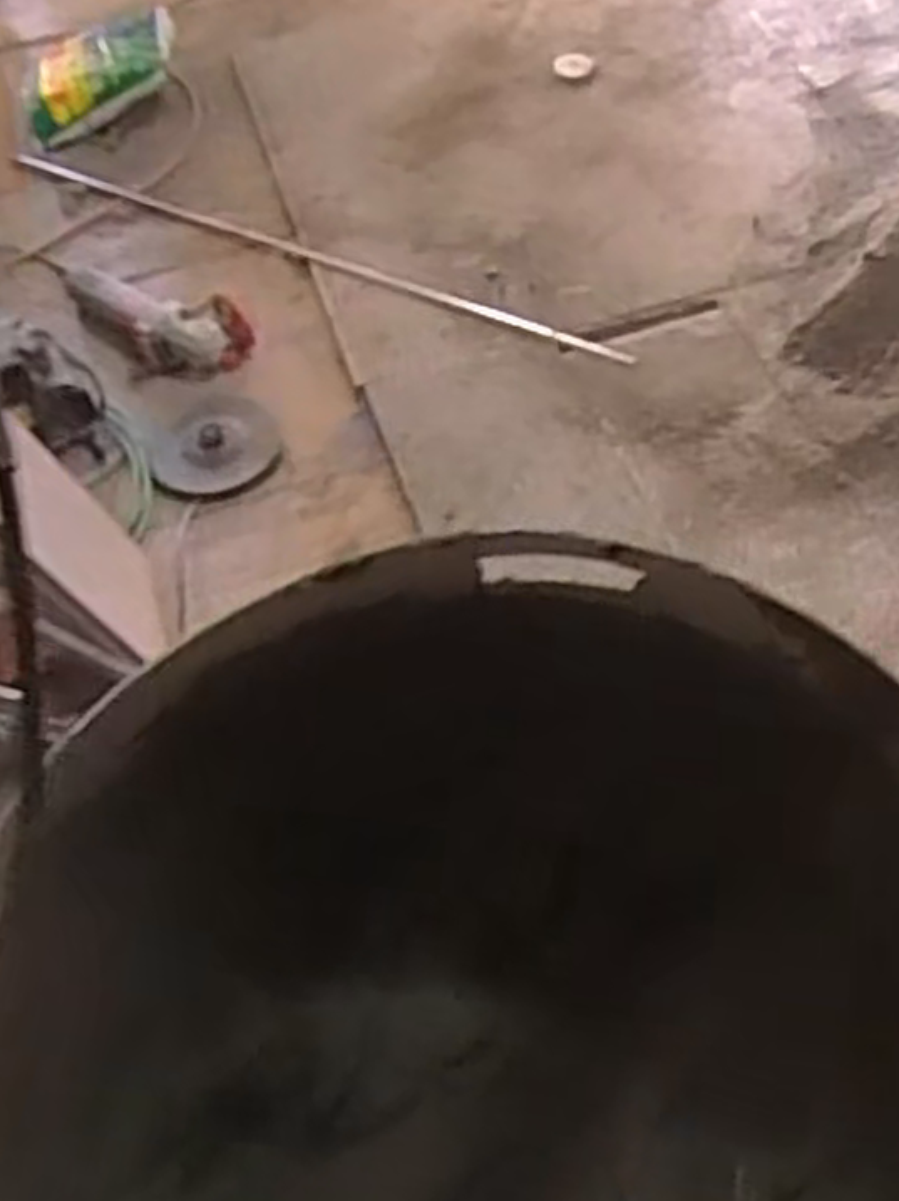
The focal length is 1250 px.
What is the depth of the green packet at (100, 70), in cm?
166.2
